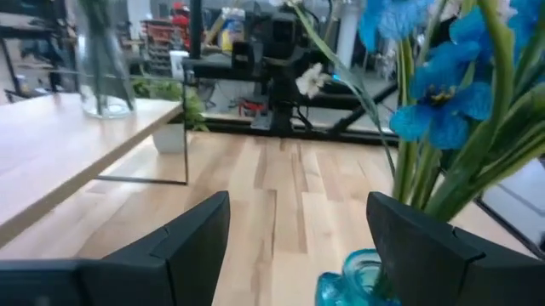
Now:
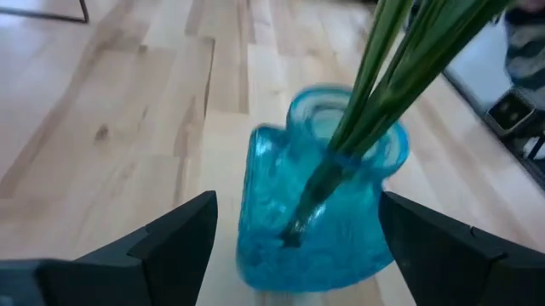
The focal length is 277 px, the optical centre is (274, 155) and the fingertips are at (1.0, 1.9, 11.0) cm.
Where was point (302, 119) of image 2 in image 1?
[352, 272]
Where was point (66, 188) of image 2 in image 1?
out of view
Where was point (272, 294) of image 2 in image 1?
out of view
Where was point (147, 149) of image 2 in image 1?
[229, 284]
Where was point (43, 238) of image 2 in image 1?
out of view
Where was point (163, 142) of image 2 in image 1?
[240, 279]
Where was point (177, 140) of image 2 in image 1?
[252, 277]
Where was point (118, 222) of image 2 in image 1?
out of view
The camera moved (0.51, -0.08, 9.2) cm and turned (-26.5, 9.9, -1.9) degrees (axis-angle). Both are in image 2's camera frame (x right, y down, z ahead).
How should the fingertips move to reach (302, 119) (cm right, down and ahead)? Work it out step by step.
Same point in image 1: (352, 272)
Lens distortion: small, but the point shifts too little to triangulate reliably
Depth by eye ≈ 12.1 cm
Right of the camera = (x - centre x) · depth / focal length = (302 - 274) · 12.1 / 277 = 1.2 cm
Down from the camera = (y - centre y) · depth / focal length = (119 - 155) · 12.1 / 277 = -1.6 cm
From the fingertips = (right, down, depth) - fingertips = (1.2, -1.6, 12.1) - (1.0, 1.9, 11.0) = (0.2, -3.5, 1.1) cm
If I closed now, would that point be between the fingertips? no
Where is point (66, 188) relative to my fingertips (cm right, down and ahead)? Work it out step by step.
Same point in image 1: out of view, so can't triangulate
Depth by eye ≈ 22.5 cm
Right of the camera ≈ -17.2 cm
Down from the camera ≈ 2.7 cm
From the fingertips = (right, down, depth) - fingertips = (-17.2, 2.7, 22.5) - (1.0, 1.9, 11.0) = (-18.2, 0.8, 11.5) cm
If I closed now, would that point be between the fingertips? no
